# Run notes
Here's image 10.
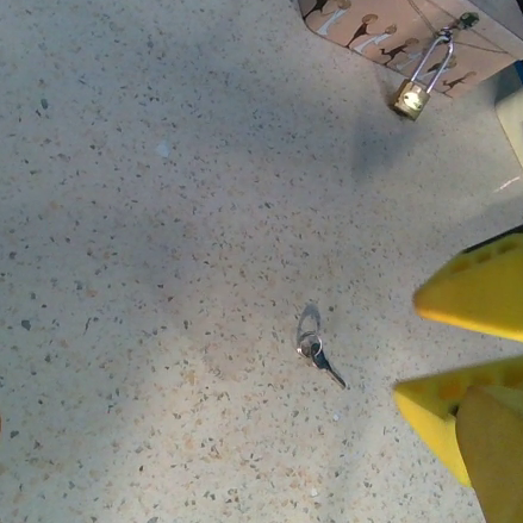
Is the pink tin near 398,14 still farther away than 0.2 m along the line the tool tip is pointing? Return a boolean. True
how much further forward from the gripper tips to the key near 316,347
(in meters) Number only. 0.142
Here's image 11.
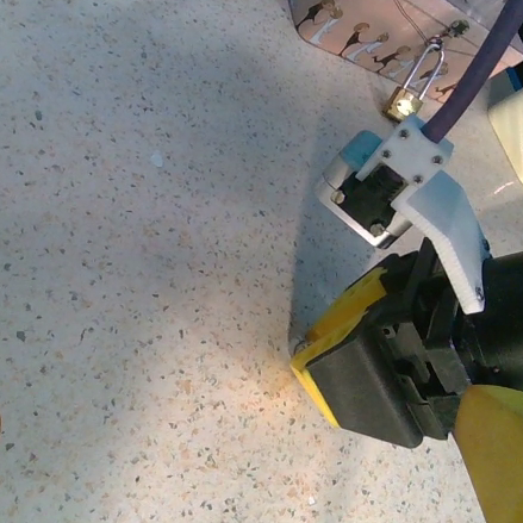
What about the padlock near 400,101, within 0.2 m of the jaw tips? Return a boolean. False
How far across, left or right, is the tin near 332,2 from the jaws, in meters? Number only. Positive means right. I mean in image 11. 0.081
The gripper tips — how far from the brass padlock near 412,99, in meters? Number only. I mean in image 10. 0.394
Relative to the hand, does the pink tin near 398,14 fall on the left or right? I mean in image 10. right
